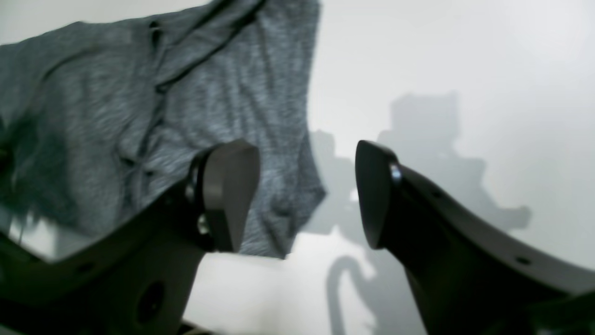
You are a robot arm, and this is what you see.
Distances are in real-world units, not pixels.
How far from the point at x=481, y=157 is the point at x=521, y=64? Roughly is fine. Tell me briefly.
Somewhere around 7 cm.
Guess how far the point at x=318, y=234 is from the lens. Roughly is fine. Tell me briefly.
About 20 cm.
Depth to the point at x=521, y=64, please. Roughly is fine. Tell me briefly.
Close to 18 cm.
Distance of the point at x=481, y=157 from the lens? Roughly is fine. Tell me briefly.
It's 19 cm away.
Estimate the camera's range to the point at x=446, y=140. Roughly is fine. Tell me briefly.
Close to 19 cm.
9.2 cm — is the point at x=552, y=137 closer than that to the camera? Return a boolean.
false
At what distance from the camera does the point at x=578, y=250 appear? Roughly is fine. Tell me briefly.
It's about 17 cm away.
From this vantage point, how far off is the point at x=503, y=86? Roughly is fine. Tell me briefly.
Looks like 19 cm.
